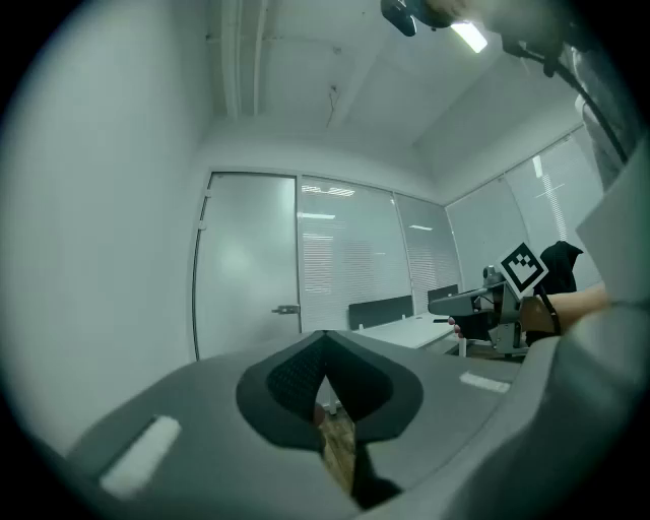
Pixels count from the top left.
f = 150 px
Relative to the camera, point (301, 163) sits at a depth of 1.52 m.
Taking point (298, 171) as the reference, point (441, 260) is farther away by 0.36 m.
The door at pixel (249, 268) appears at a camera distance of 1.16 m.
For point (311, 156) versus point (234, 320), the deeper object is point (311, 156).
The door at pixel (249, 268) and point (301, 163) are 1.23 m apart.
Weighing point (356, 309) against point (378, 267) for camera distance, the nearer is point (356, 309).
